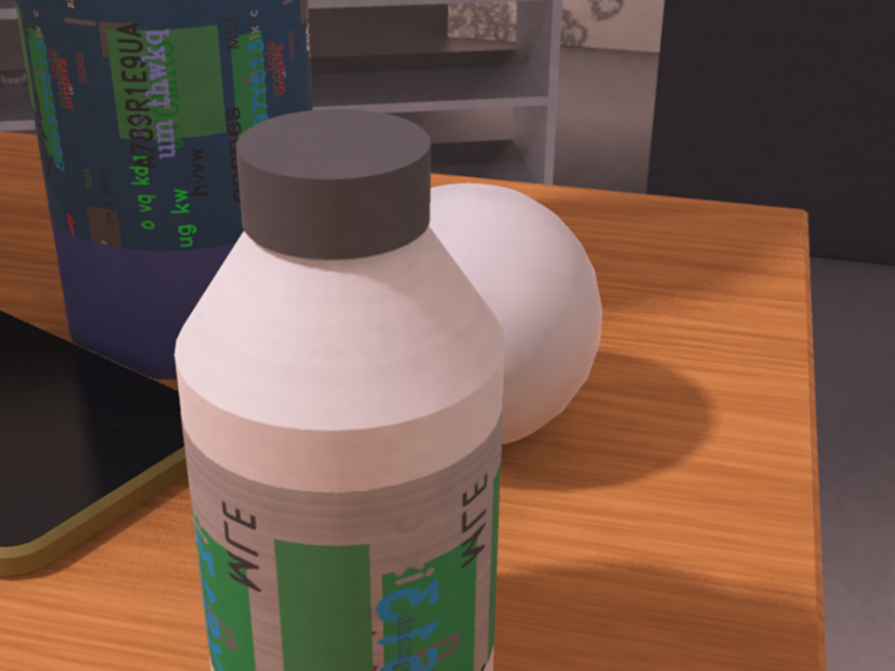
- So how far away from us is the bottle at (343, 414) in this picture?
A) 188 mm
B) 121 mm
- A) 188 mm
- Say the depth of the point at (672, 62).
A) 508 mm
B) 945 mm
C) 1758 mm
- C) 1758 mm
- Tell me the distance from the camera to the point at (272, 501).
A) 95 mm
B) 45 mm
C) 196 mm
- C) 196 mm
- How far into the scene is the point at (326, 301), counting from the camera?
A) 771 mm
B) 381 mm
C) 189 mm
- C) 189 mm
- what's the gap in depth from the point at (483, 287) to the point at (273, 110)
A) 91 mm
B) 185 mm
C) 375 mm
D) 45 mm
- D) 45 mm
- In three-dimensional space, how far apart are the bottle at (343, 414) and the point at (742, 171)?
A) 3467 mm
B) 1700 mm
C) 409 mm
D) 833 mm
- B) 1700 mm
